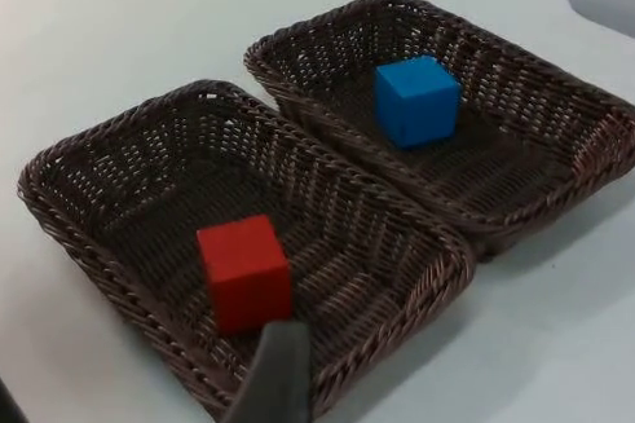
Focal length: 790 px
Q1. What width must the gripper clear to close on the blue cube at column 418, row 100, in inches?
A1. roughly 2.7in

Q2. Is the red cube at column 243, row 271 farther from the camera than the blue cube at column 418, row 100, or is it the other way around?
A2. the blue cube

